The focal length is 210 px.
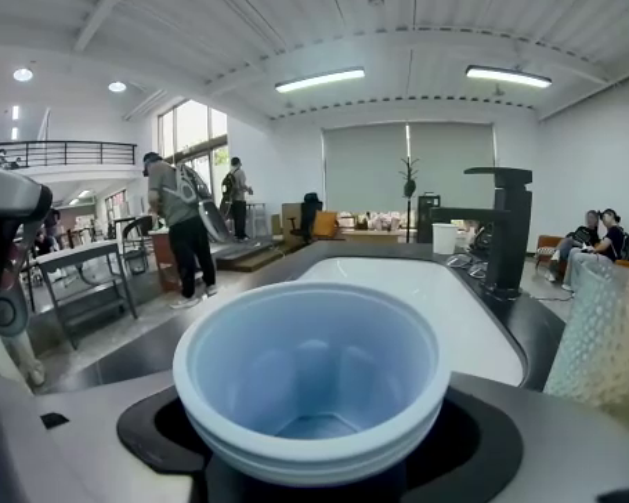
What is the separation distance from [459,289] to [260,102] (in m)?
4.436

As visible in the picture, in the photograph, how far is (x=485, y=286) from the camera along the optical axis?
0.876 ft

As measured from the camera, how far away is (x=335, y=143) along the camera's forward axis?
13.703 feet

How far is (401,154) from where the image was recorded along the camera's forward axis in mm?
3860

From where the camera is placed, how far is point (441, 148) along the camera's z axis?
11.662 feet

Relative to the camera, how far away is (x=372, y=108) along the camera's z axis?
143.15 inches

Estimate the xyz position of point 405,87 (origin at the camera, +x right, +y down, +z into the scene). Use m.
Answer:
(1.569, -2.829, 2.938)

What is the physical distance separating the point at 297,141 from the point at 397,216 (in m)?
2.672

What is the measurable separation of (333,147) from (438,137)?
2145mm

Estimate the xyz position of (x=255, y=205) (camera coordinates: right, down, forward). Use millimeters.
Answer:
(-1436, -1133, 4894)

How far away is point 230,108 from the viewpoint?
309.1 centimetres

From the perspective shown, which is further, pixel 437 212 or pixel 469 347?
pixel 437 212

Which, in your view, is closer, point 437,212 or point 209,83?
point 437,212

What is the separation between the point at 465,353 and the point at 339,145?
15.258 ft

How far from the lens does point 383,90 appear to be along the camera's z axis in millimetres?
3106

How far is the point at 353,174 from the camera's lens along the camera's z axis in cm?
424.2

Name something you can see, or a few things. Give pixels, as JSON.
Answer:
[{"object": "greenish mesh sleeve", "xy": [607, 347]}, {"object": "cup", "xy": [310, 377]}]

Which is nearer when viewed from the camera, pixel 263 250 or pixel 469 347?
pixel 469 347
